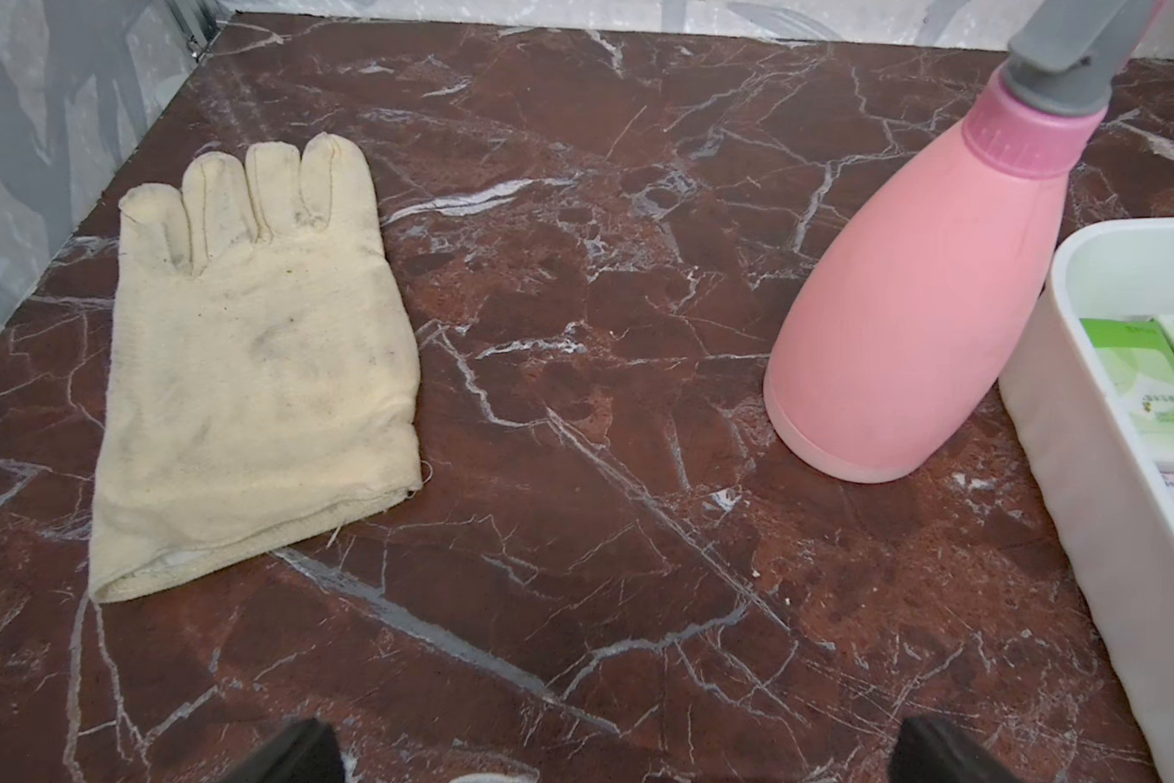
Q1. Tell me which of the glove and the pink spray bottle is more distant from the lens.
A1. The glove.

Q2. Hey, how wide's the glove?
A2. About 15 cm.

